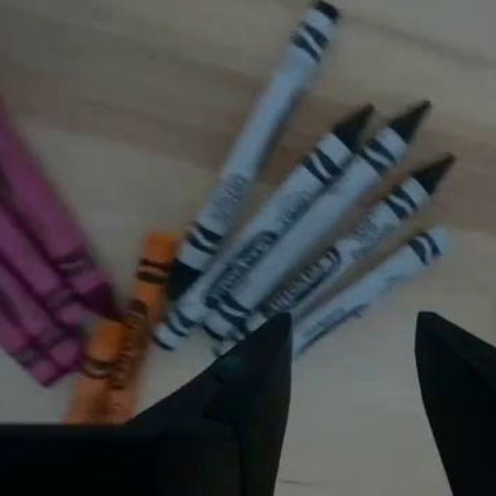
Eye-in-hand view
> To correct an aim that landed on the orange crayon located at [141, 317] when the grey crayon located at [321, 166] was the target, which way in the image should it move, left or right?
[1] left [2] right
[2]
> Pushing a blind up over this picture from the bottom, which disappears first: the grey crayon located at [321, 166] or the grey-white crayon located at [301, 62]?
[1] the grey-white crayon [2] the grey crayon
[2]
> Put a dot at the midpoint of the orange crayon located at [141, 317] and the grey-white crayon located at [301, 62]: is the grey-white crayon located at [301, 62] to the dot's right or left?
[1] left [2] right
[2]
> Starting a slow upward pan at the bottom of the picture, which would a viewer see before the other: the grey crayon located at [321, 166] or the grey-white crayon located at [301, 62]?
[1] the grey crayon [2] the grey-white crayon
[1]
